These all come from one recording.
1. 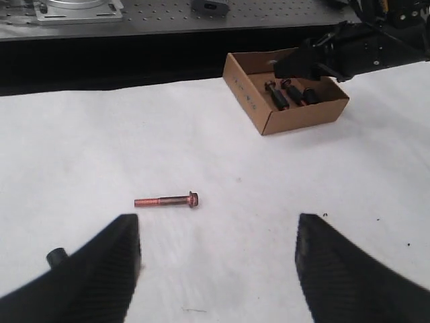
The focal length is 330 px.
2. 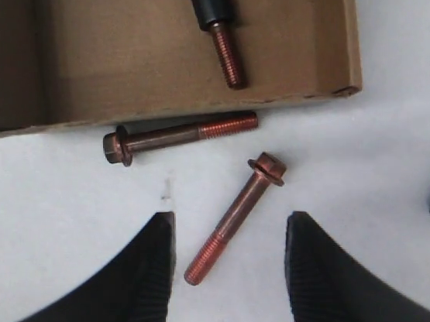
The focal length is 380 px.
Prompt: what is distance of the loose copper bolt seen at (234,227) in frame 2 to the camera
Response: 194 mm

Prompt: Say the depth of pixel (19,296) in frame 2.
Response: 211 mm

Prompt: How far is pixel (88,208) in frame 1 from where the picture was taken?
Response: 374 mm

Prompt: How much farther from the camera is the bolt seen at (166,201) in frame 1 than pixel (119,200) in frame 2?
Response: 183 mm

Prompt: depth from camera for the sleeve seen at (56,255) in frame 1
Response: 318 mm

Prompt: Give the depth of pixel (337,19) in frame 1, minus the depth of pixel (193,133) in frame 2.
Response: 529 mm

